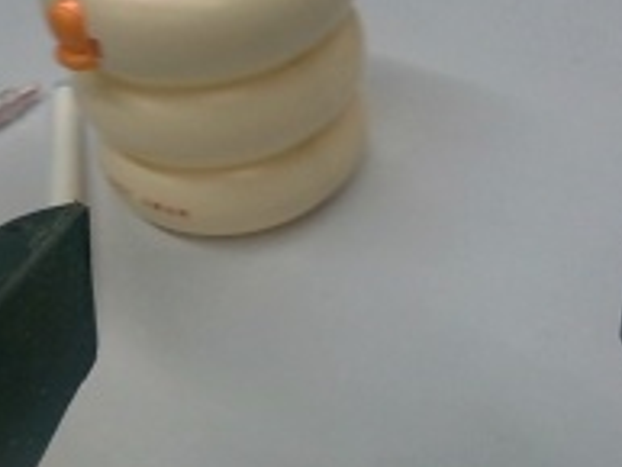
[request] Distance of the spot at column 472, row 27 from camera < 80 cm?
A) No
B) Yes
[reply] B
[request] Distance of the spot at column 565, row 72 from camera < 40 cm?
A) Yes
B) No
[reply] A
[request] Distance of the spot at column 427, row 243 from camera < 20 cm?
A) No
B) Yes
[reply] A
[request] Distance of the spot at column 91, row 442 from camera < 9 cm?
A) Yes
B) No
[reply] B
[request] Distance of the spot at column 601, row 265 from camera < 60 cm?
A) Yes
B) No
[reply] A
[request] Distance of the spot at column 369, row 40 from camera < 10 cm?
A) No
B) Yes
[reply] A
